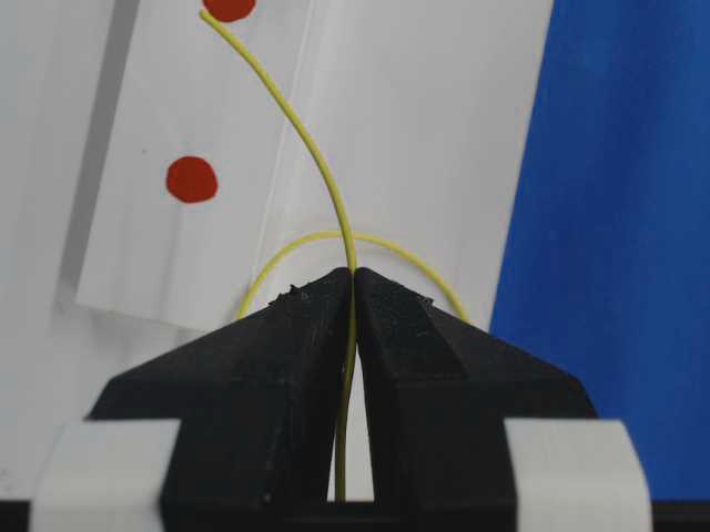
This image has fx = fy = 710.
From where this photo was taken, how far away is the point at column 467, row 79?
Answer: 0.256 m
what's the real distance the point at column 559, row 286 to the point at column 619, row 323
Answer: 0.027 m
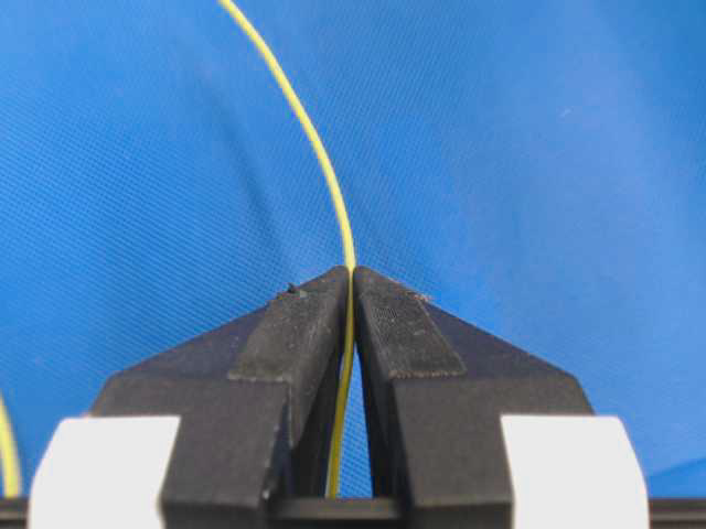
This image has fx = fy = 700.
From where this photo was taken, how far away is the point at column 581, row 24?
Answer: 0.221 m
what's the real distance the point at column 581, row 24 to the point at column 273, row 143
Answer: 0.106 m
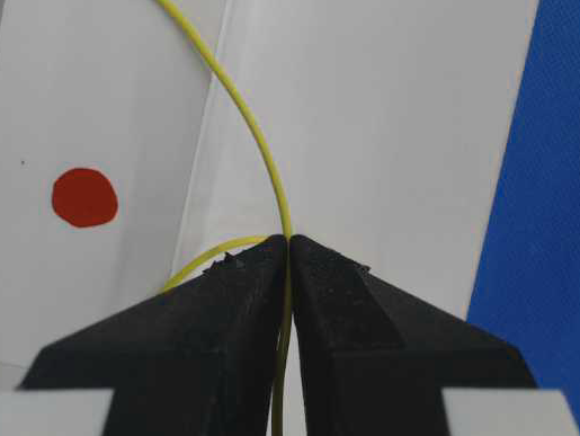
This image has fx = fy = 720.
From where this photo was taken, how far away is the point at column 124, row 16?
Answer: 0.177 m
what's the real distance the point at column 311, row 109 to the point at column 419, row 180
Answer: 0.038 m
